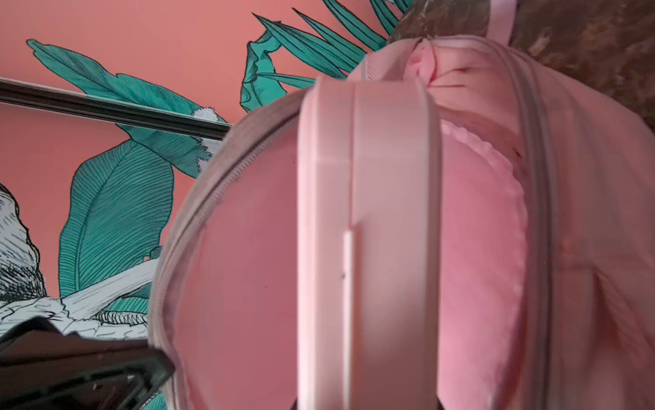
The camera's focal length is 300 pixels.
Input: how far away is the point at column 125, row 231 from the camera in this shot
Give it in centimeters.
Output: approximately 73.0cm
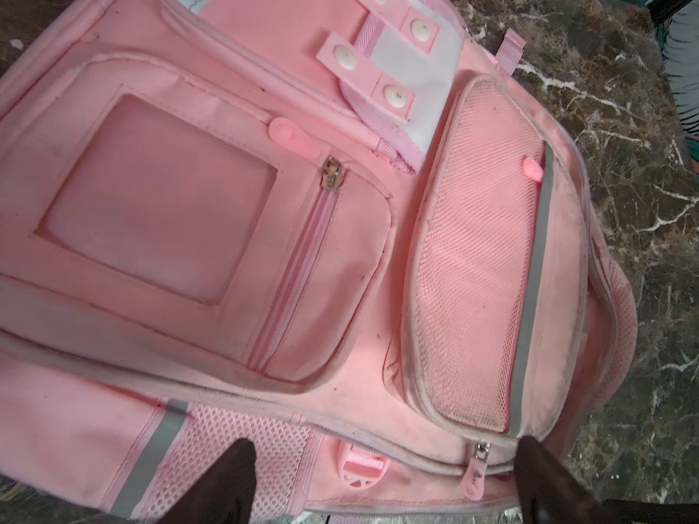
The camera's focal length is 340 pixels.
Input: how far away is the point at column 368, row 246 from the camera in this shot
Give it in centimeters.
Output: approximately 17.1cm
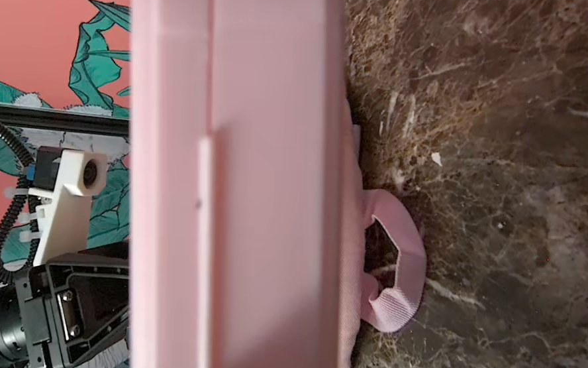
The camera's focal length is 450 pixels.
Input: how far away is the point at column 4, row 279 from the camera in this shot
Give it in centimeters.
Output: approximately 32.7cm
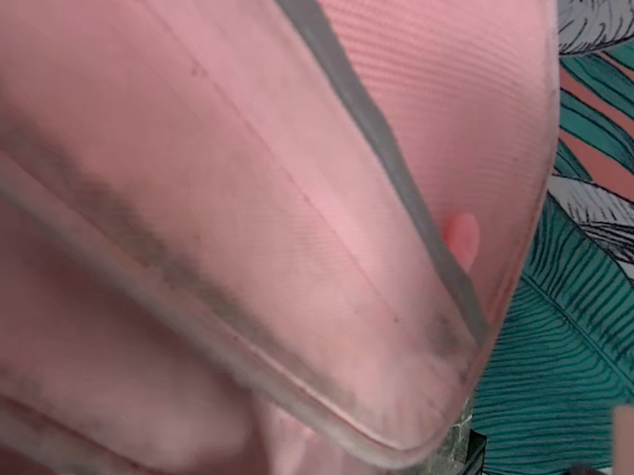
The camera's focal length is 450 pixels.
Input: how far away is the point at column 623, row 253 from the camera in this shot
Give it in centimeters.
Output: approximately 64.9cm
